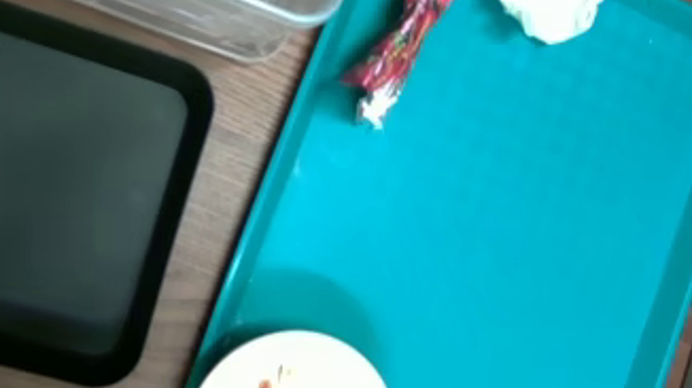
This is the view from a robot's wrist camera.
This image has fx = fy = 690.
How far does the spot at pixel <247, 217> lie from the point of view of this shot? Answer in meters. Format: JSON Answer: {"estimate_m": 0.418}
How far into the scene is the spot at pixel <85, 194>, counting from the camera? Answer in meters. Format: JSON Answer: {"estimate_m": 0.385}
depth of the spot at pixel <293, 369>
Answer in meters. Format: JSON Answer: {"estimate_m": 0.411}
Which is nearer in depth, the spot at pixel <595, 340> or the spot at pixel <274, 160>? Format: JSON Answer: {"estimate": "spot at pixel <274, 160>"}
